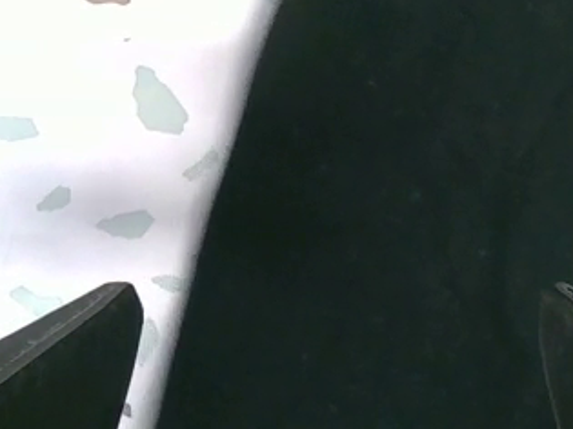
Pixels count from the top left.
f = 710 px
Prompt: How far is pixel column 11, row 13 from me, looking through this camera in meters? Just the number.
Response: 0.169

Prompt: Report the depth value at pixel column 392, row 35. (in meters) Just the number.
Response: 0.192

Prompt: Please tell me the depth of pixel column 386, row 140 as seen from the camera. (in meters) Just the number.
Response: 0.203

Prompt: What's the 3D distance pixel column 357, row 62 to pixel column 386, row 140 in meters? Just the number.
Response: 0.025

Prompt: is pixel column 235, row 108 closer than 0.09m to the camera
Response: Nope

